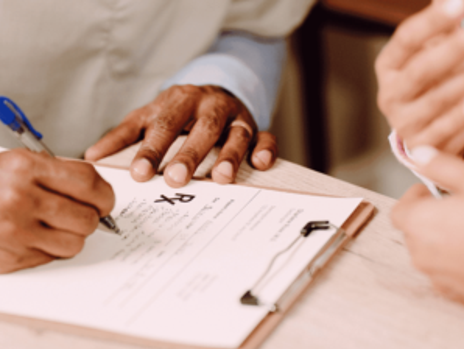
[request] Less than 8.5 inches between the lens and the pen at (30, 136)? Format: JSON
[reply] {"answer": false}
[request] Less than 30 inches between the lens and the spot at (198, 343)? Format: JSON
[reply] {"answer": true}
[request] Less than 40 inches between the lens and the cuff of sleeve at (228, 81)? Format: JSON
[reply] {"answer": true}
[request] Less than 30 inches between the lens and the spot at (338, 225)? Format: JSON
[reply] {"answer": true}
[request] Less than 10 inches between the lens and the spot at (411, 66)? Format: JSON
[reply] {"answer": false}
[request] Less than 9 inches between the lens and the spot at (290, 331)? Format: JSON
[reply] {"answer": false}
